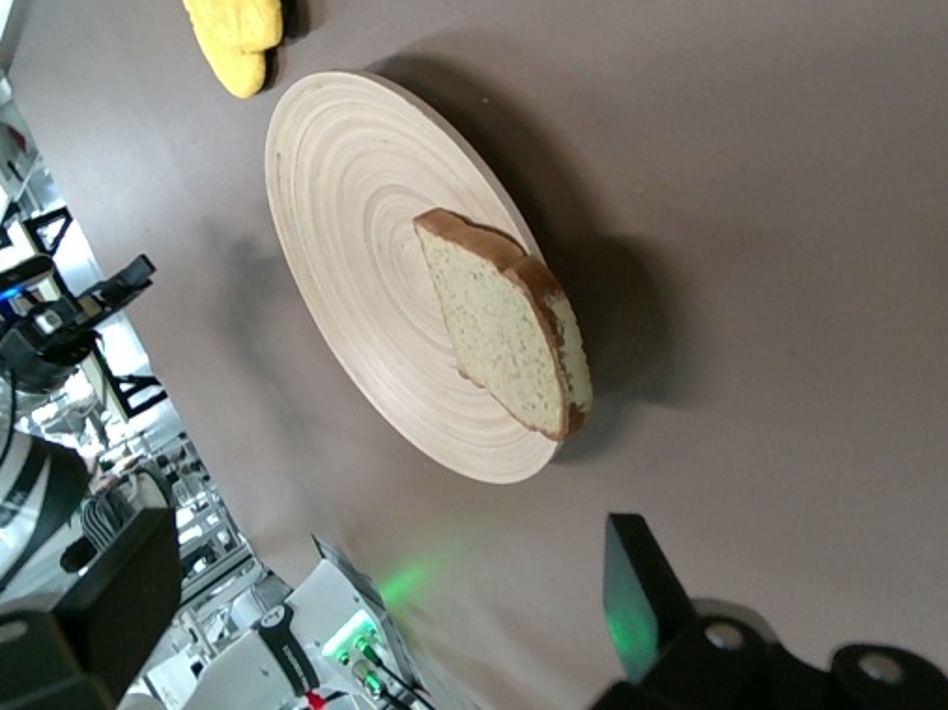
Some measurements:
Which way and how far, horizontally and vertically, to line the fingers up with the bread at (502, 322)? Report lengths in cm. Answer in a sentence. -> Jog 4.1 centimeters right and 0.7 centimeters up.
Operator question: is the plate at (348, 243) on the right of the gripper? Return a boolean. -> False
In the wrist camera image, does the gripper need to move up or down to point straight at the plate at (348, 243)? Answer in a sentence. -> Move the hand up.
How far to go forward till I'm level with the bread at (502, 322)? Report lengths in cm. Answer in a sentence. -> It's 20.6 centimeters.
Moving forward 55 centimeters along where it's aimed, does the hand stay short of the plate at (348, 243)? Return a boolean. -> False
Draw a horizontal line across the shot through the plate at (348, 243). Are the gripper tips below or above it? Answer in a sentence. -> The gripper tips appear below the plate at (348, 243) in the shot.
